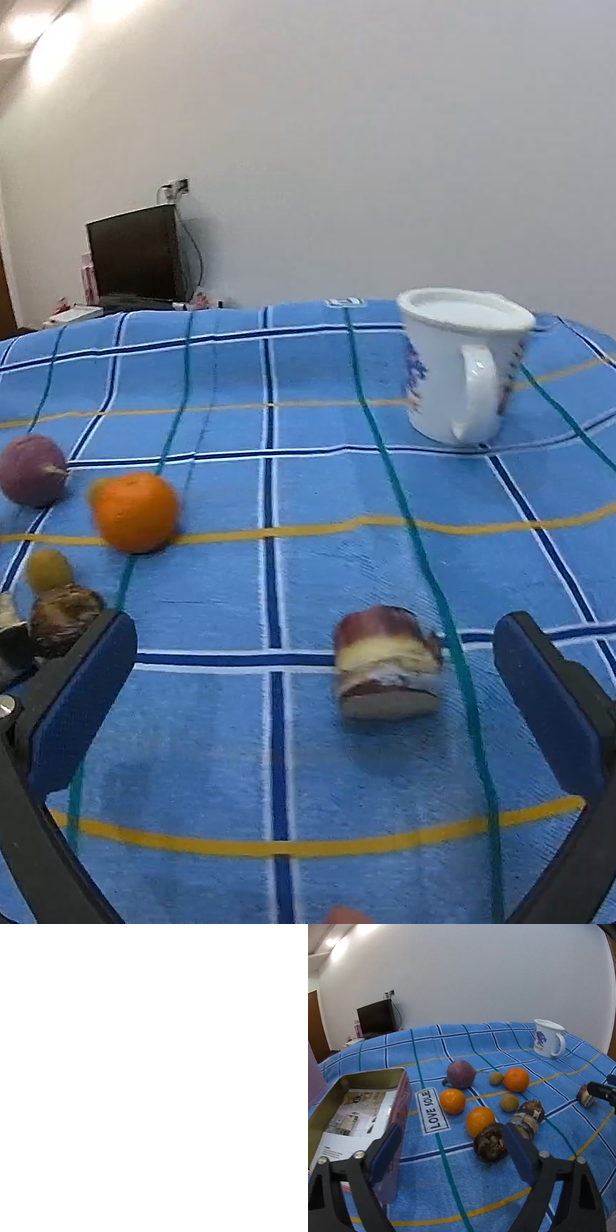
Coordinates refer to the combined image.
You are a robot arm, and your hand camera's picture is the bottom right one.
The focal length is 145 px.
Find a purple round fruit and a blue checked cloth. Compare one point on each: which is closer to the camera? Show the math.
Purple round fruit: pixel (461, 1074), depth ≈ 22.7 cm
Blue checked cloth: pixel (479, 1042), depth ≈ 39.6 cm
Comparison: 22.7 < 39.6
Closer: purple round fruit
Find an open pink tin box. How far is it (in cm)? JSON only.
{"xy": [361, 1113], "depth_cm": 20.9}
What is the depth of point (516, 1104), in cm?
19.5
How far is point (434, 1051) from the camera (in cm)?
37.1
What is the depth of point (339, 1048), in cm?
275.4
